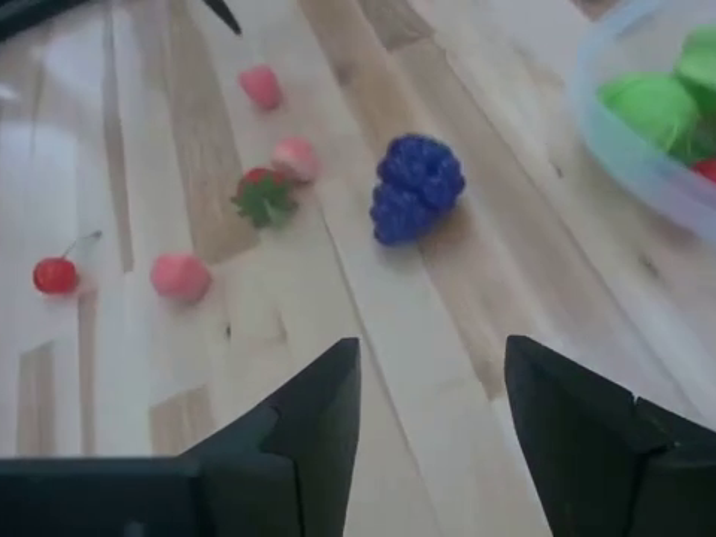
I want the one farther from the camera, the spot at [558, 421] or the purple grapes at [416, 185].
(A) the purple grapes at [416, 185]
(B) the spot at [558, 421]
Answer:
A
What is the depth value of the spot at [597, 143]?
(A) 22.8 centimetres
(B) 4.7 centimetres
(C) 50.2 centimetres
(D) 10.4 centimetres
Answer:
A
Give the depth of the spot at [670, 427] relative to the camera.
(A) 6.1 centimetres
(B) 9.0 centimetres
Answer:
A
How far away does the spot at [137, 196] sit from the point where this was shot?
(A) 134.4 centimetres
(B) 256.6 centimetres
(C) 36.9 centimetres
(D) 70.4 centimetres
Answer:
C
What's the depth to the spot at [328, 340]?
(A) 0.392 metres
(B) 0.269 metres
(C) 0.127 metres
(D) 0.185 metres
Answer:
B
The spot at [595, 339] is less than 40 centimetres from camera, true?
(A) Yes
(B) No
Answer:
A
